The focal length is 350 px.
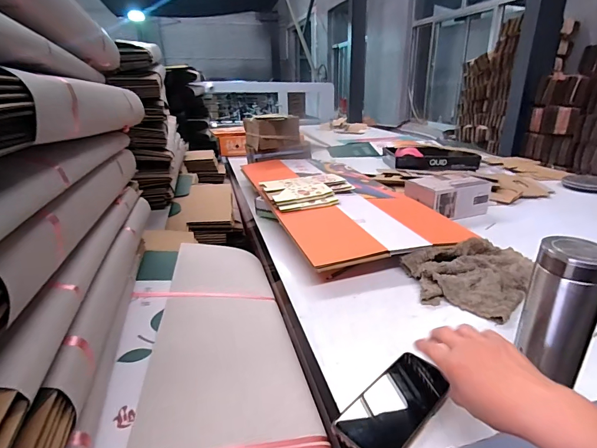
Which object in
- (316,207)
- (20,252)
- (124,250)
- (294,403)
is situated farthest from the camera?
(316,207)

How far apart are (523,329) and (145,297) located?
557mm

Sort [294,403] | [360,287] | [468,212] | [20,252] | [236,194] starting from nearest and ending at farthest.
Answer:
[20,252] < [294,403] < [360,287] < [468,212] < [236,194]

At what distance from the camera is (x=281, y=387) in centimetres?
46.5

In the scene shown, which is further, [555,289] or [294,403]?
[294,403]

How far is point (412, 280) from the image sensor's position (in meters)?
0.677

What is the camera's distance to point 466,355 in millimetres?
356

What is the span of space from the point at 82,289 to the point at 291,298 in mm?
364

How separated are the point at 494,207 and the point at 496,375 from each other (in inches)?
35.63

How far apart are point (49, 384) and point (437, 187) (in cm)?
93.9

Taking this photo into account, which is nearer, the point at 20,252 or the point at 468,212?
the point at 20,252

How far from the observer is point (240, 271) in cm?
75.0

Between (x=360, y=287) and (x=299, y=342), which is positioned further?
(x=360, y=287)

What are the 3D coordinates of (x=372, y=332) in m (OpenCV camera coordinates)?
(0.119, 0.171, 0.557)

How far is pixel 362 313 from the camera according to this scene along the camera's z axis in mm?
604

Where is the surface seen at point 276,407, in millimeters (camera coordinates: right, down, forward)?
(-27, 226, 438)

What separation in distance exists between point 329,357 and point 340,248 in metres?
0.259

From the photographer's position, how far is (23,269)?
10.15 inches

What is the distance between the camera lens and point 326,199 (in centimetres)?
94.5

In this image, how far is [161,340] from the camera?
48.5 cm

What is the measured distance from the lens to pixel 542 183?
1359 mm

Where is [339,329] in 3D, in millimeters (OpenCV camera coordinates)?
(67, 168, 566)

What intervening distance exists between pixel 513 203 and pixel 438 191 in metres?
0.360
